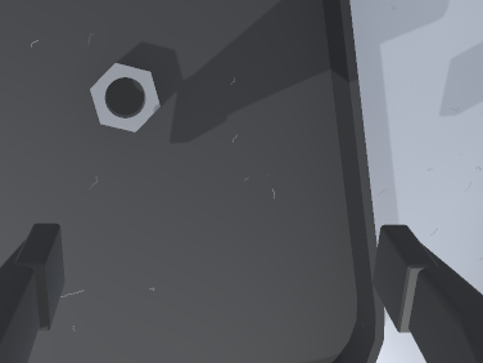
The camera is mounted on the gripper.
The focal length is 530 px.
* **remaining stroke from the gripper tips to the tray at (7,34) (cm):** 6
* **remaining stroke from the gripper tips to the nut at (125,121) (cm):** 4
* **remaining stroke from the gripper tips to pixel (26,8) (cm):** 6
* **lateral correction for the nut at (125,121):** left
